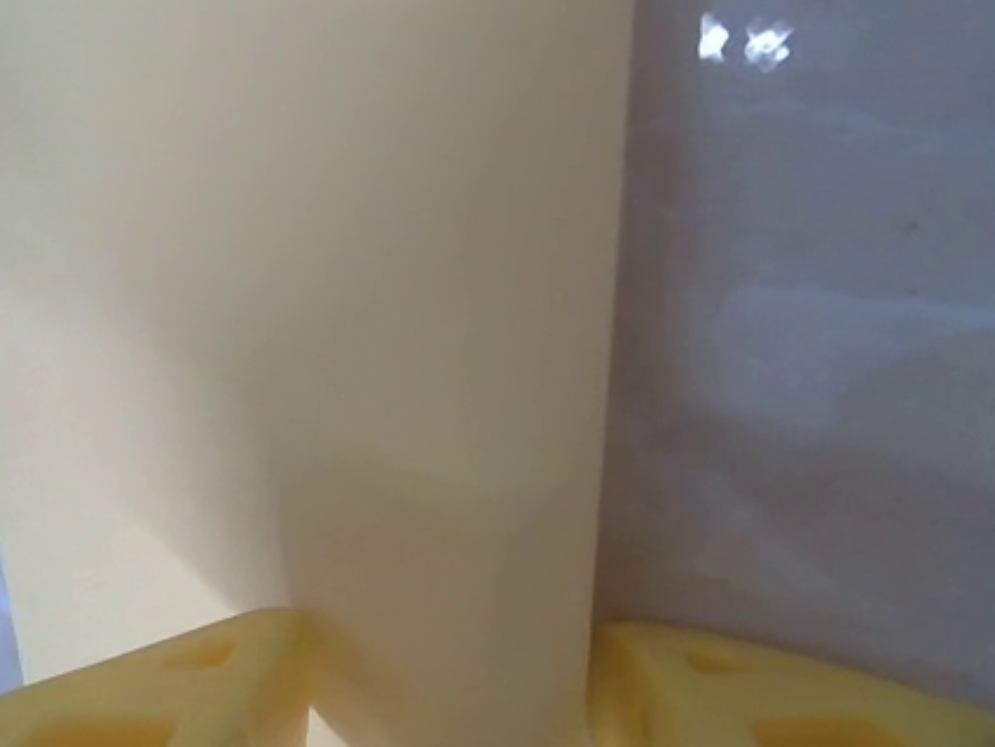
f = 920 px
Query: can u tell if the paper at <296, 153> is left or right of gripper
Result: left
Query: Along the approach axis only, how far from the fingertips to the paper at <296, 153>? Measure in centimeters. Leave out the unit.
Result: 1.3
